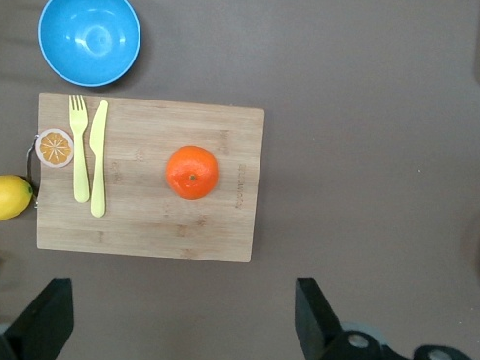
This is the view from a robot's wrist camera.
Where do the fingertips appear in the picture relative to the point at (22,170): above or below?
Below
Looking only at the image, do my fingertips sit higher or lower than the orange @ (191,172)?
Lower
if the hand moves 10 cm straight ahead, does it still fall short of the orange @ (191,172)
Yep
